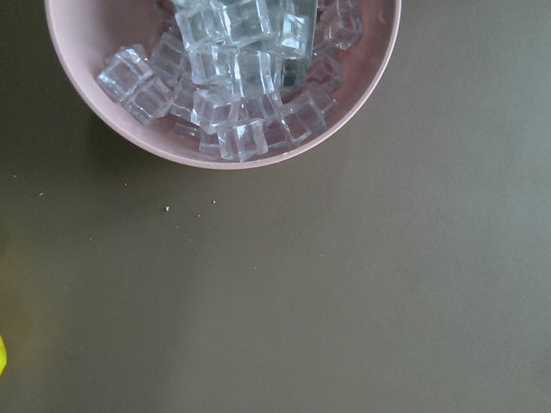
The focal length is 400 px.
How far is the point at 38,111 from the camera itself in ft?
1.02

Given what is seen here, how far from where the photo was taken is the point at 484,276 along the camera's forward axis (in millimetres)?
322

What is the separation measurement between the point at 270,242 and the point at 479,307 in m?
0.18

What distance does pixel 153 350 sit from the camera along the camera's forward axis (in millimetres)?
312

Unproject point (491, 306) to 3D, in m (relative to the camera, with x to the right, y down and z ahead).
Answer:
(0.174, 0.082, 0.322)

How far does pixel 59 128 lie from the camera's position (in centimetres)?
31.0

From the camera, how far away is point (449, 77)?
0.32 meters

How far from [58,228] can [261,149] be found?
7.14 inches

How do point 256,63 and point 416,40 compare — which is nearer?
point 256,63

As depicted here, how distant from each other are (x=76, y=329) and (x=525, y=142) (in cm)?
38.9

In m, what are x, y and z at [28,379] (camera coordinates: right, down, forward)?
(-0.193, 0.136, 0.309)

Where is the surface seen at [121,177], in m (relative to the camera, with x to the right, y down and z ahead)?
(-0.121, -0.022, 0.312)

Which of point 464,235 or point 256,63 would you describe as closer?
point 256,63

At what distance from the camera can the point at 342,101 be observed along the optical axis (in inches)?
9.85

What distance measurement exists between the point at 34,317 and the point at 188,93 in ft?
0.70

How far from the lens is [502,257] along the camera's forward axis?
322 mm

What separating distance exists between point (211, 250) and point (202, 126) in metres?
0.11

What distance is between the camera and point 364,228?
1.045ft

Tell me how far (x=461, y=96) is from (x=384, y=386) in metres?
0.24

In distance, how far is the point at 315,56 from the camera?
26.7 cm
